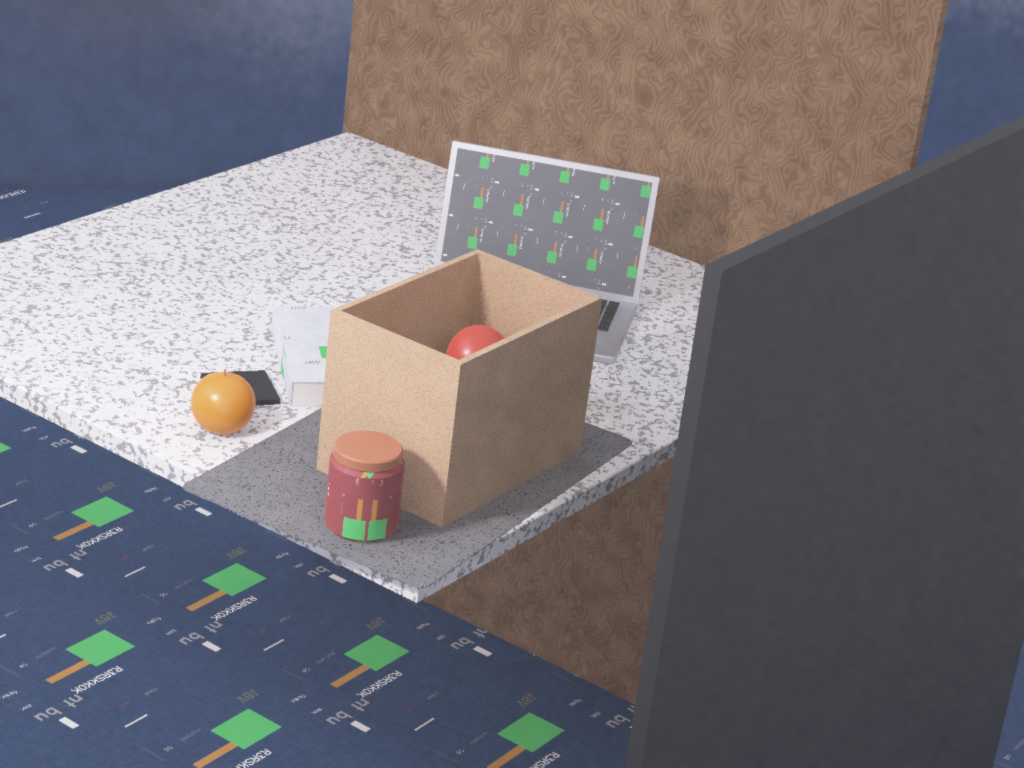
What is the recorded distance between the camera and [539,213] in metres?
3.570

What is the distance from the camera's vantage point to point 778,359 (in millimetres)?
2574

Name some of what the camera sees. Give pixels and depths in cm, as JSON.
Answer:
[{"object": "jar", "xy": [364, 486], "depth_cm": 281.8}]

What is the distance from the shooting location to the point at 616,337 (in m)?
3.452

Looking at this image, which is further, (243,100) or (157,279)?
(243,100)

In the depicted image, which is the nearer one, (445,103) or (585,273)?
(585,273)

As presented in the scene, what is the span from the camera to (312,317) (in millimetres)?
3337

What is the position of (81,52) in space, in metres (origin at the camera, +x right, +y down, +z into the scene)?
(-1.042, -0.802, 5.793)

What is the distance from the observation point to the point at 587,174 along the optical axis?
354.6 centimetres

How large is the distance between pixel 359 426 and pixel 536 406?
22.7 cm

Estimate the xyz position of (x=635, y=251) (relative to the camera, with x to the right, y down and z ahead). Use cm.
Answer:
(18.4, -19.7, 355.6)

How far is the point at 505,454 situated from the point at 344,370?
0.228 metres

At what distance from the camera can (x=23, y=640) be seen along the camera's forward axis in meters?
4.085

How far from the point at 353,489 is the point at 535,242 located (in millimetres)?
858

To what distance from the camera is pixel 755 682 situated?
2.834 metres

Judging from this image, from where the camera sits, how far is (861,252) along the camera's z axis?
265.3cm

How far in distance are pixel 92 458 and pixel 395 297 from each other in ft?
6.028

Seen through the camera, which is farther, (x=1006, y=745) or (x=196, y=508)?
(x=196, y=508)
